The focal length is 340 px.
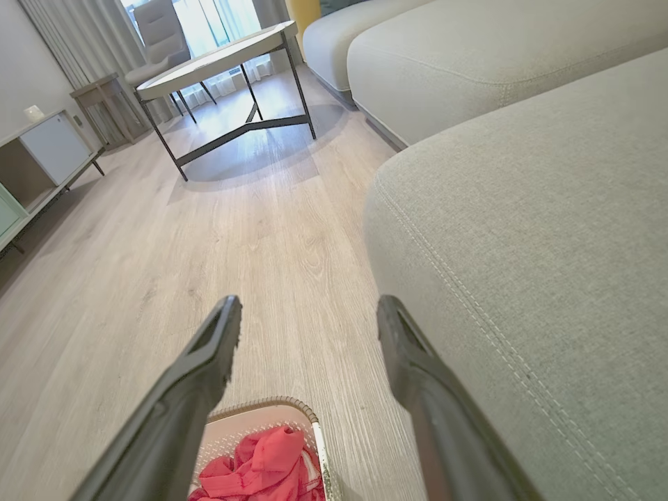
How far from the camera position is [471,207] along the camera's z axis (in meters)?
0.343

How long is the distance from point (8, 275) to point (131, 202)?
702 millimetres

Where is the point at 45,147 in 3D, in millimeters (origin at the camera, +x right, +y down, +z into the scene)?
(-1745, -624, 1915)

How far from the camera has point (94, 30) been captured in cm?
314.7

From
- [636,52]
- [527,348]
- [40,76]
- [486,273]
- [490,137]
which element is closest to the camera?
[527,348]

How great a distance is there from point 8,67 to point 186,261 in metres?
3.131

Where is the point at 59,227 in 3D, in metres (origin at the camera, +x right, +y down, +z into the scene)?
(-1.652, -0.140, 1.923)

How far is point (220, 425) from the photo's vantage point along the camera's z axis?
497mm

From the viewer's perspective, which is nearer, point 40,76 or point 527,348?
point 527,348

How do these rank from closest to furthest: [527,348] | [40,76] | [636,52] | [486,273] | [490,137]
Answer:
1. [527,348]
2. [486,273]
3. [490,137]
4. [636,52]
5. [40,76]

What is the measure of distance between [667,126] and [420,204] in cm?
21.9

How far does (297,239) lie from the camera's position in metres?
1.037

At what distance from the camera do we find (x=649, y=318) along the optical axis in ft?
0.699

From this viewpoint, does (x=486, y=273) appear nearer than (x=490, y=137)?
Yes

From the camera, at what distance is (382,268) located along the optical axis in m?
0.472

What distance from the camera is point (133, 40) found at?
128.60 inches

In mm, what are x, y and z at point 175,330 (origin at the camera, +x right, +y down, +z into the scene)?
(-421, 215, 883)

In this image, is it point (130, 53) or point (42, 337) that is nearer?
point (42, 337)

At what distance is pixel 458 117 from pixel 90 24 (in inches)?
160.96

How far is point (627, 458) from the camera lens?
18.5 cm

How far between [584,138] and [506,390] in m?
0.263

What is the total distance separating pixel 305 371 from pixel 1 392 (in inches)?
38.12

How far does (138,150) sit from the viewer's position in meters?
2.785
